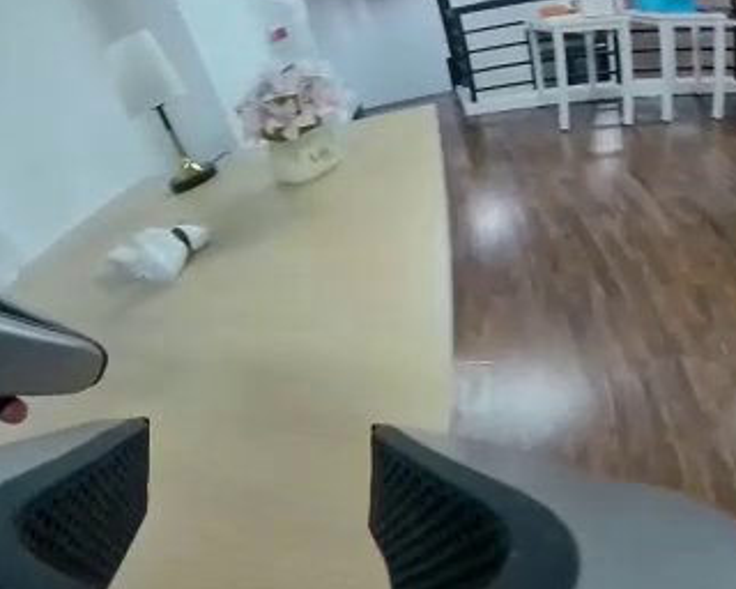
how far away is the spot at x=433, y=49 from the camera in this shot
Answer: 498.4 centimetres
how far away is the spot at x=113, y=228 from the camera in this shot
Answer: 64.2 centimetres
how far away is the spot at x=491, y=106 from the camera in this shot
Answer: 297.8 centimetres
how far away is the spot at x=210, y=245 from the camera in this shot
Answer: 45.4 centimetres
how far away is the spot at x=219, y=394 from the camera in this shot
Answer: 25.0 centimetres
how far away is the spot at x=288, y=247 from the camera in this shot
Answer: 40.4 centimetres
